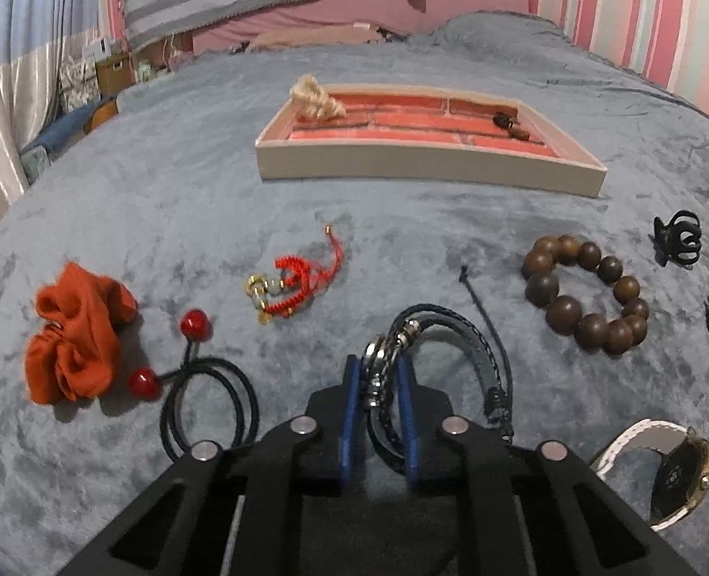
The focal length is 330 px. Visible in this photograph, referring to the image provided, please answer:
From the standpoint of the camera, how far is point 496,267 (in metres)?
0.18

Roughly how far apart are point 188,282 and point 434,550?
188mm

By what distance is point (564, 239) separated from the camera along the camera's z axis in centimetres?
18.2

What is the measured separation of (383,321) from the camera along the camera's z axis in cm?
15.8

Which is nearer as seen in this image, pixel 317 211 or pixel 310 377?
pixel 310 377

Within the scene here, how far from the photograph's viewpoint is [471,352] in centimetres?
14.3

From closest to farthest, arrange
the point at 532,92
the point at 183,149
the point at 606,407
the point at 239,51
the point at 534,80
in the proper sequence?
the point at 606,407 < the point at 183,149 < the point at 532,92 < the point at 534,80 < the point at 239,51

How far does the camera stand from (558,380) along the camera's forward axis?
0.13m

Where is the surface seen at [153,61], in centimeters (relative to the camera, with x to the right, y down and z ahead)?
(-126.1, -135.0, 134.1)

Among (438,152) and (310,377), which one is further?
(438,152)

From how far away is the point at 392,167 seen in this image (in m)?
0.25

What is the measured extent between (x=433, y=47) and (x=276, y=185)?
1.34 m

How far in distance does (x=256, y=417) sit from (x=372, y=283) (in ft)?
0.30

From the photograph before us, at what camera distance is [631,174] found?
29.7 cm

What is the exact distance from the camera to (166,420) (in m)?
0.12

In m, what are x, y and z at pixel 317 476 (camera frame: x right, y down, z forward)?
(-0.009, 0.042, 0.063)

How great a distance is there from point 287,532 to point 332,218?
19.6cm
